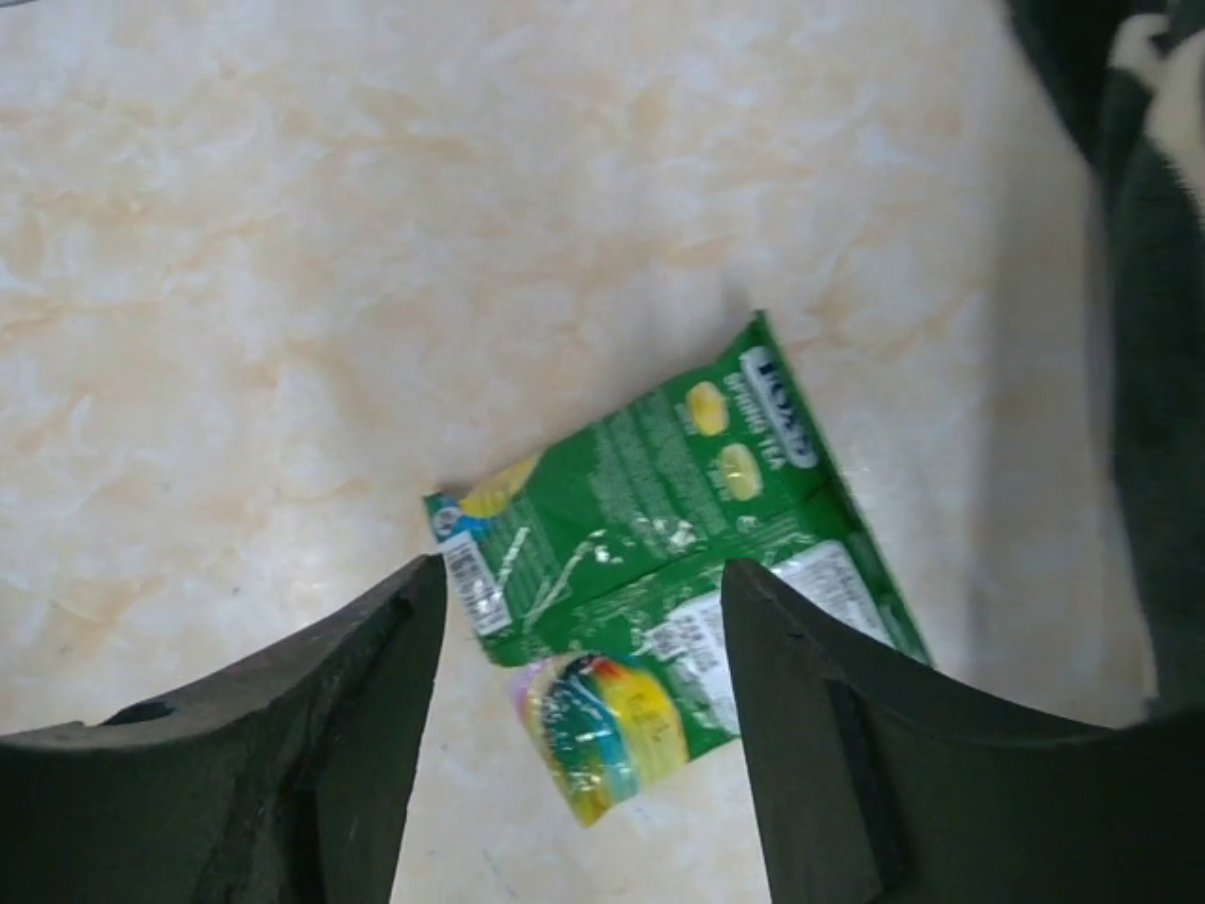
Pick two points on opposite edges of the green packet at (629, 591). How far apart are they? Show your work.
Real size ≈ 13.6 cm
Endpoints: (491, 658), (844, 487)
Apparent size = √((844 − 491)² + (658 − 487)²) = 392 px
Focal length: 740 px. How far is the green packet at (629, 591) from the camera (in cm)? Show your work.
Depth = focal length × real size ÷ apparent size = 740 × 13.6 ÷ 392 = 25.7 cm
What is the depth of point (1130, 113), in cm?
22.2
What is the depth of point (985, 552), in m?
0.267
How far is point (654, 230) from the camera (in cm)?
26.9
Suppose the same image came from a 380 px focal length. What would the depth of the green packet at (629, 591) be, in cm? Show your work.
Depth = focal length × real size ÷ apparent size = 380 × 13.6 ÷ 392 = 13.2 cm
